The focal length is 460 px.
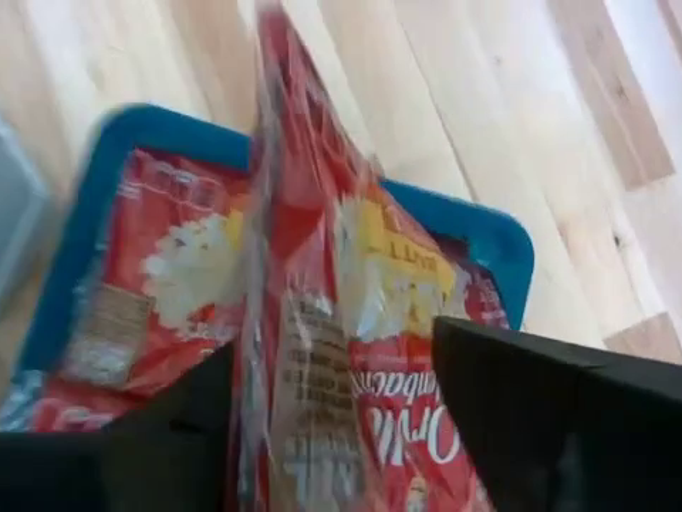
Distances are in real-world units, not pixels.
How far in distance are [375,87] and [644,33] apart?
0.184 m

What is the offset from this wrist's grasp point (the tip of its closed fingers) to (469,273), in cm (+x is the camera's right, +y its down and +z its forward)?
(4.9, -1.3, 8.0)

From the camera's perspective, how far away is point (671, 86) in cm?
30.3

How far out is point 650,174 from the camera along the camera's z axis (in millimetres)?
289

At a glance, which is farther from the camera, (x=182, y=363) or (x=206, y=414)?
(x=182, y=363)

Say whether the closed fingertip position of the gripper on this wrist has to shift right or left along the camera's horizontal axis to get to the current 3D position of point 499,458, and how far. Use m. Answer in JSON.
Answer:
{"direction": "right", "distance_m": 0.023}

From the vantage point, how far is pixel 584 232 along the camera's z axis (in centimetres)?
27.5

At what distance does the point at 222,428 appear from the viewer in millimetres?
70

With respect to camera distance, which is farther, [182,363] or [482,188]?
[482,188]

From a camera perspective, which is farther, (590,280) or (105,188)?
(590,280)

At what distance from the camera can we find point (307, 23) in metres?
0.275

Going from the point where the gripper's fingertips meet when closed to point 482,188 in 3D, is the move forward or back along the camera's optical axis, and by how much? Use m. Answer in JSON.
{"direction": "forward", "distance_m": 0.161}

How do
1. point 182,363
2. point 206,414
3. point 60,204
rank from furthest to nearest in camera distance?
1. point 60,204
2. point 182,363
3. point 206,414

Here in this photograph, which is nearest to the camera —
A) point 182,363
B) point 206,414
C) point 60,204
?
point 206,414

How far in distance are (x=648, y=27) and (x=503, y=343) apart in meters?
0.331

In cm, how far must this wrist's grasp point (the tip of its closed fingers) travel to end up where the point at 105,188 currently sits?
11.6

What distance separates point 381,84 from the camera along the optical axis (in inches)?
10.78

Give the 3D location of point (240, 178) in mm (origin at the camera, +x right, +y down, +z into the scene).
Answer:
(-41, -31, 185)

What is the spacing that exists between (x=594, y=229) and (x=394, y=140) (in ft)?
0.418

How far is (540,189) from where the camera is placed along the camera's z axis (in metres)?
0.276

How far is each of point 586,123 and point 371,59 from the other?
13.7 cm

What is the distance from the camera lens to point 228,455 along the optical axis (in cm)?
7.2

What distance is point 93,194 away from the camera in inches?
6.43

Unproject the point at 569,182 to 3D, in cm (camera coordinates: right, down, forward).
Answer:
(13.4, -4.3, 28.0)

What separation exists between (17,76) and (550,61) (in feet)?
1.031

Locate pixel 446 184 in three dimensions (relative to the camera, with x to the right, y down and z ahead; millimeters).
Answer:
(60, -41, 268)
